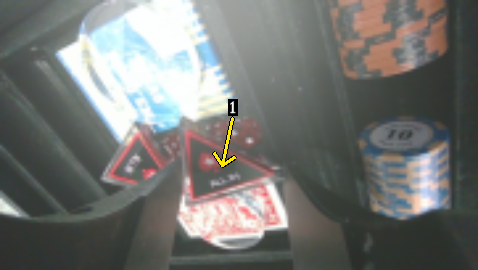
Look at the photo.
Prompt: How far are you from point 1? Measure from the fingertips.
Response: around 1.9 cm

